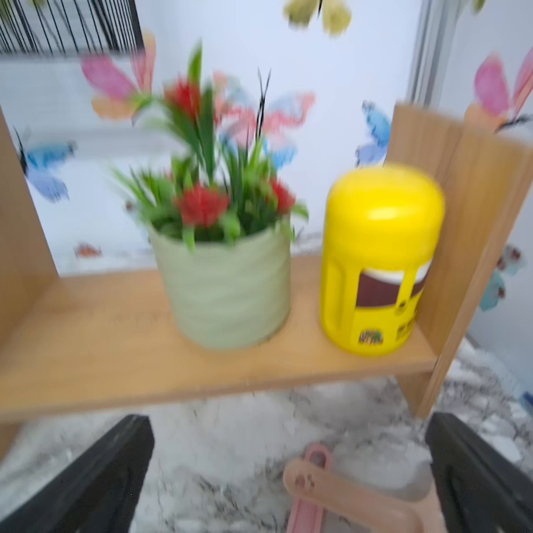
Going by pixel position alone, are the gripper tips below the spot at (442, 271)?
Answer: Yes.
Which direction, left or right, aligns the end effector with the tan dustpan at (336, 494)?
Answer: Right, as far as I can tell.
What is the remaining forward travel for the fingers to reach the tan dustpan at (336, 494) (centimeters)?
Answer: Estimated 6.1 centimeters.
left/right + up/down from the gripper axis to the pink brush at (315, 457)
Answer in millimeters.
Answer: To line the gripper up with the pink brush at (315, 457) in its own frame, it should move 27 millimeters to the right and 153 millimeters down.
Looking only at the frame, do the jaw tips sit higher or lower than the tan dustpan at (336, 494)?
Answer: The jaw tips are higher in the frame.
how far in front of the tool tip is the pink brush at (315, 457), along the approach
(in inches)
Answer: It's 3.6 inches.
